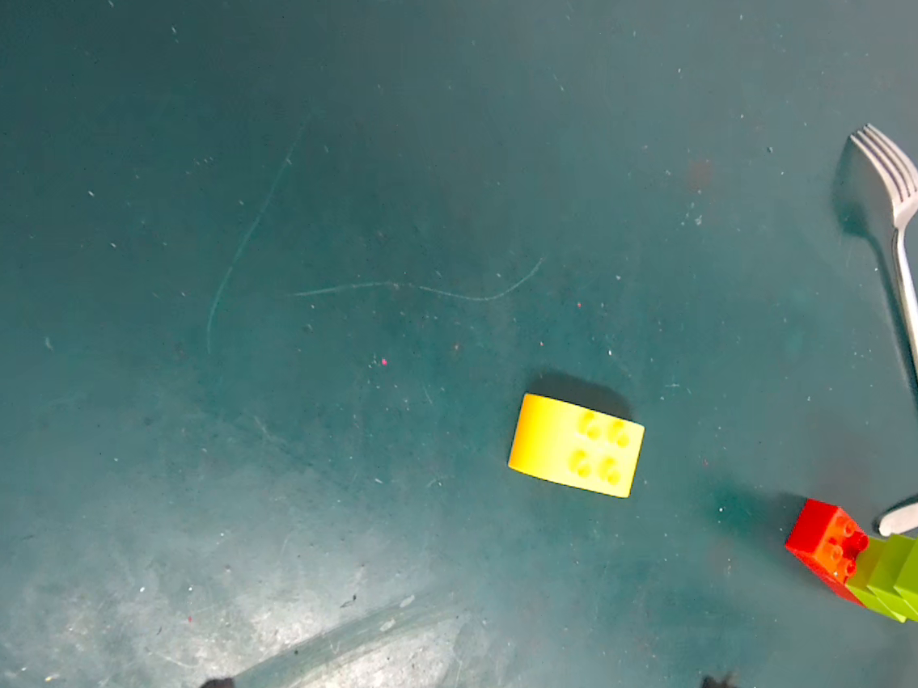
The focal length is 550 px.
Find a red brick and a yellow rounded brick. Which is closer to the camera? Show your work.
Red brick: at (826, 541), depth: about 30.4 cm
Yellow rounded brick: at (576, 444), depth: about 23.3 cm
Comparison: 23.3 < 30.4
Answer: yellow rounded brick
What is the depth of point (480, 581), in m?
0.243
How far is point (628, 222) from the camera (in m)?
0.256
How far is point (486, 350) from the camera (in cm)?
23.3
